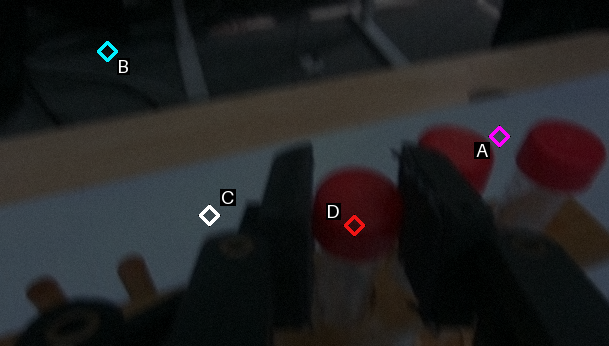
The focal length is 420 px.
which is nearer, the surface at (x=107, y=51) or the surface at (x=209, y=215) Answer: surface at (x=209, y=215)
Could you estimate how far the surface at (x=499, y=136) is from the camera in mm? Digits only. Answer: 322
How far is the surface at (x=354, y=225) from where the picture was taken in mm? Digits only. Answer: 83
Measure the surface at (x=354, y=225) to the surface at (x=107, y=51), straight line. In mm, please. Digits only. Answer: 1758
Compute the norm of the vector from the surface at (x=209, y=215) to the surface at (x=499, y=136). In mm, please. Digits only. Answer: 226
